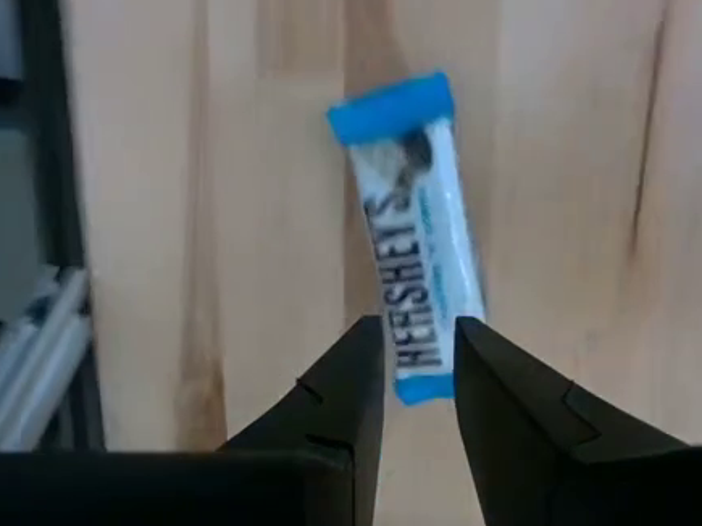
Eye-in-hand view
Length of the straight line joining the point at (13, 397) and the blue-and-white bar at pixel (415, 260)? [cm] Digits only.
13.9

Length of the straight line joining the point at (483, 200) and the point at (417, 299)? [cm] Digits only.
3.4

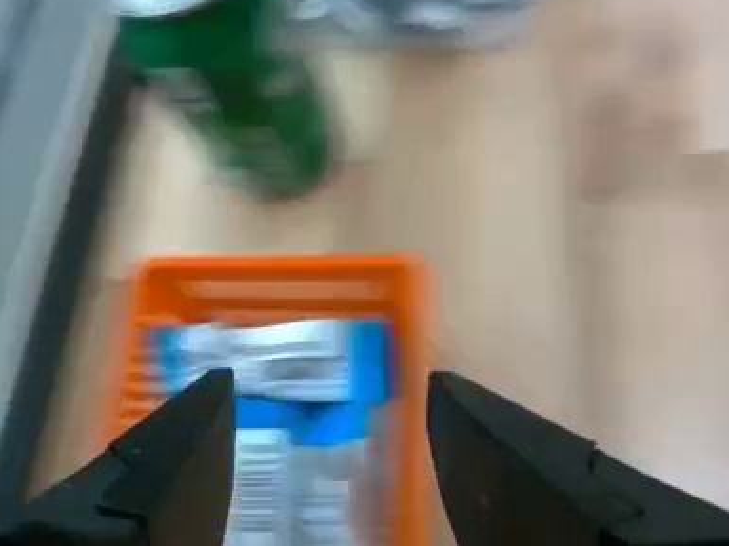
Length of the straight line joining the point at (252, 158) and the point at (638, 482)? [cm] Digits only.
21.0

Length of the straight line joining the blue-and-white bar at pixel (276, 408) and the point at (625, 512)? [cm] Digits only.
17.7

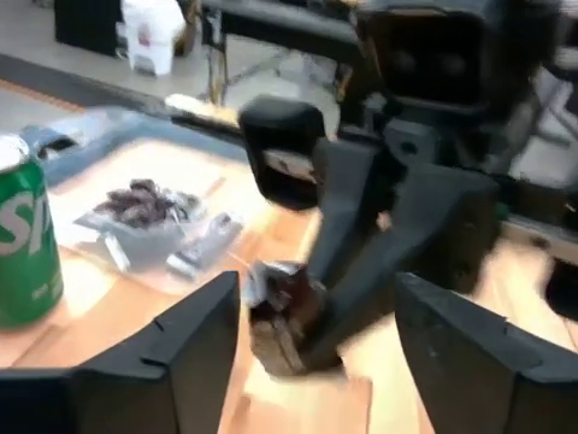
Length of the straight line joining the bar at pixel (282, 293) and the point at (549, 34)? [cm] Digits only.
12.8

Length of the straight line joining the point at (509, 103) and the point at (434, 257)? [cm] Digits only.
7.0

